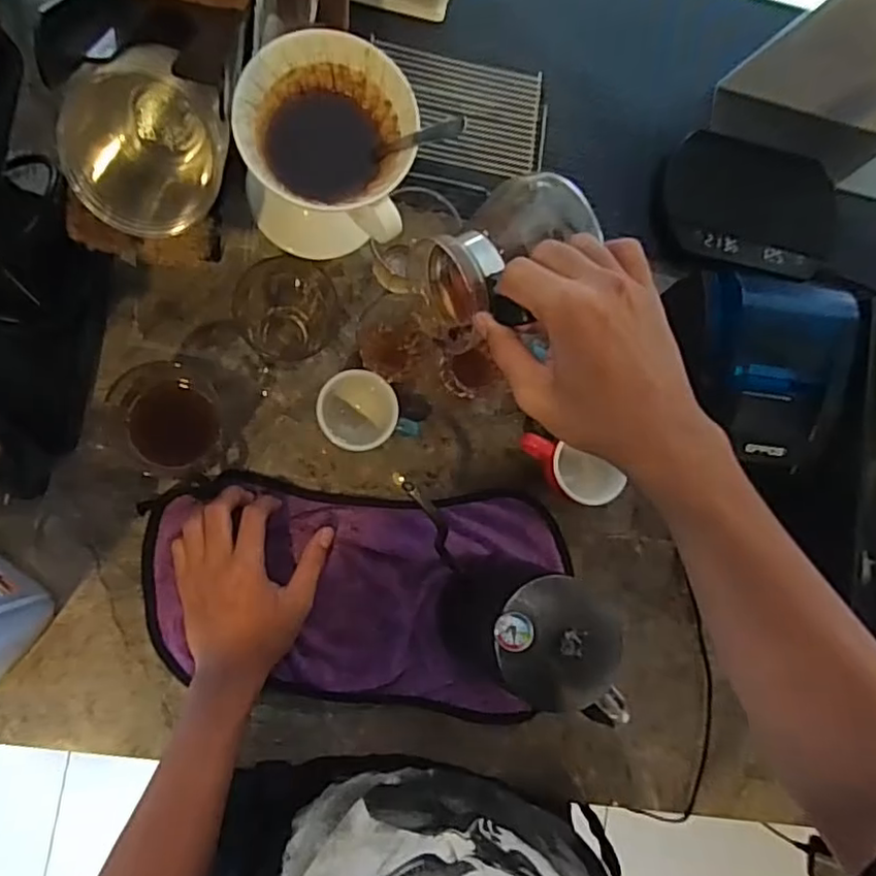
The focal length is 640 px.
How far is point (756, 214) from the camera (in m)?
0.579
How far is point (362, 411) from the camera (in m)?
0.490
